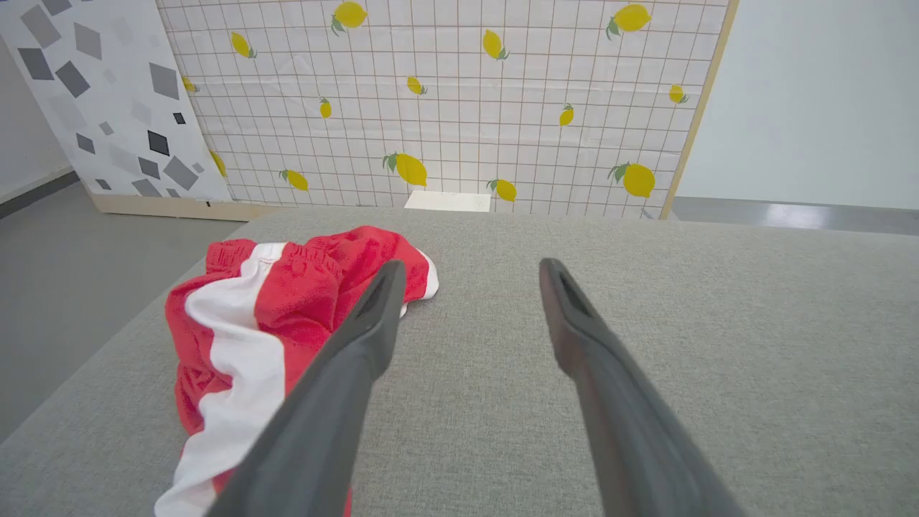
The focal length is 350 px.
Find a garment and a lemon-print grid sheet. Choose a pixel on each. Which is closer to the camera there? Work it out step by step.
Garment: at (256, 313), depth ≈ 19.5 cm
Lemon-print grid sheet: at (521, 92), depth ≈ 80.5 cm
Depths: 19.5 < 80.5
Closer to the camera: garment
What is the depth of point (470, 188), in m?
0.959
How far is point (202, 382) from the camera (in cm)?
19.7
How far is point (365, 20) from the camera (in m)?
0.760
